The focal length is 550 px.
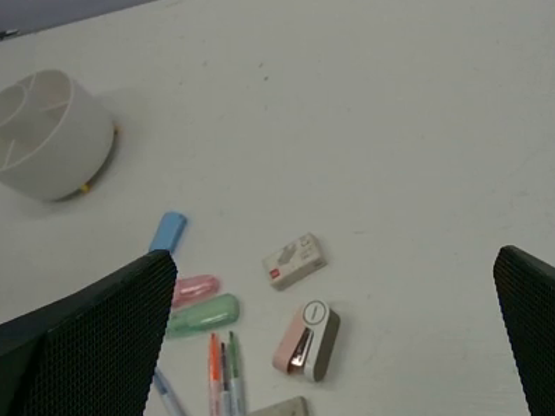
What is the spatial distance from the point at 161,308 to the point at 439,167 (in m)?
0.416

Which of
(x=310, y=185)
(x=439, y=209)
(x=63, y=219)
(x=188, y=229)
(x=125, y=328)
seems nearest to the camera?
(x=125, y=328)

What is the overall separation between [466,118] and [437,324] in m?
0.205

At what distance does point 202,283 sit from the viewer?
55.4cm

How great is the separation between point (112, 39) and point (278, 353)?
0.596m

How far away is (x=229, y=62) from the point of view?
715 millimetres

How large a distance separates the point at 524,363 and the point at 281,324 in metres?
0.394

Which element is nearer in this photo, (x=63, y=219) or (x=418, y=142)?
(x=418, y=142)

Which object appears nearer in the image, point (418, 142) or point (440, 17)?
point (418, 142)

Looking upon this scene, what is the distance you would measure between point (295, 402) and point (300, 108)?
0.317m

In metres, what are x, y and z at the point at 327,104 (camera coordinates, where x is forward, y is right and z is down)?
(0.608, 0.056, -0.116)

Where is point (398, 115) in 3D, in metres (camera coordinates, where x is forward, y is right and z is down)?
(0.558, 0.126, -0.096)

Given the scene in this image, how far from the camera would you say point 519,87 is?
1.675ft

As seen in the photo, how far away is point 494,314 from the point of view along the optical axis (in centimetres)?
42.7

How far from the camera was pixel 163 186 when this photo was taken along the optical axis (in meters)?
0.657

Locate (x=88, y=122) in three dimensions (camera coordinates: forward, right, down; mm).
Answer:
(671, -220, -101)

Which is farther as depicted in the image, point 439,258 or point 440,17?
point 440,17

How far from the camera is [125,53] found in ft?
2.713

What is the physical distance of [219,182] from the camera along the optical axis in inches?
24.49

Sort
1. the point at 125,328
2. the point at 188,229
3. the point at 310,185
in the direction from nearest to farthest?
the point at 125,328 → the point at 310,185 → the point at 188,229

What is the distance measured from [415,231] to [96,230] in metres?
0.380

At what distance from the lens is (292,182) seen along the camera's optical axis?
578 mm

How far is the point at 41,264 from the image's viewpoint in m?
0.684
